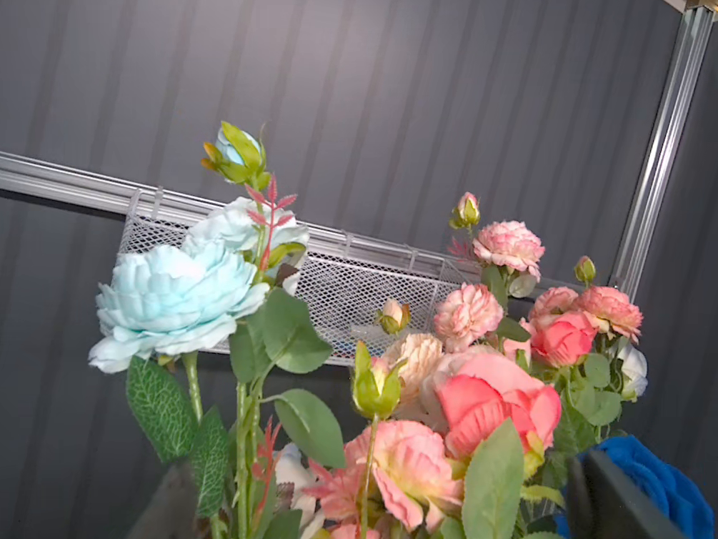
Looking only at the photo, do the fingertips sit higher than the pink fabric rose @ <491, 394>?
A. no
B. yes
A.
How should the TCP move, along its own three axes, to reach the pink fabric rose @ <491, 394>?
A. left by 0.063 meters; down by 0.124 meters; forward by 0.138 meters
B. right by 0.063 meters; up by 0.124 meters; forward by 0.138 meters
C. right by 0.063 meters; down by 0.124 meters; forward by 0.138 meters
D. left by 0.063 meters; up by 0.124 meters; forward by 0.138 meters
C.
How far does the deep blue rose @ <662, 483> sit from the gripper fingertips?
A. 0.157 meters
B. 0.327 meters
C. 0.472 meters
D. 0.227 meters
D.
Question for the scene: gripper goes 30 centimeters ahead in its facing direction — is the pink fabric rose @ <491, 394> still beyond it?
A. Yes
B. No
B.
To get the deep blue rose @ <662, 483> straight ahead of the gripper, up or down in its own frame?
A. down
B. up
A.
